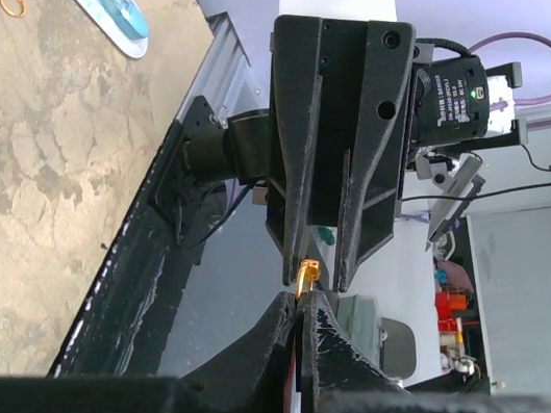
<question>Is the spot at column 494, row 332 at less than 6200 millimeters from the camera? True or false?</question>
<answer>True.</answer>
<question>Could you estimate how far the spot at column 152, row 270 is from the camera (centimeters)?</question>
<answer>It's about 49.3 centimeters away.</answer>
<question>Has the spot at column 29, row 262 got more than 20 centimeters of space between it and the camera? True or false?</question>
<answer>True.</answer>
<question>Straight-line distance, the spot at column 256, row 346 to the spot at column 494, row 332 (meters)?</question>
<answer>~2.971 meters</answer>
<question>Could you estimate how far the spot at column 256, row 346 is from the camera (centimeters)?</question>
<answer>Depth: 9.4 centimeters.</answer>
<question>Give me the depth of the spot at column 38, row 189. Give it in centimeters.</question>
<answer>It's about 38.7 centimeters away.</answer>
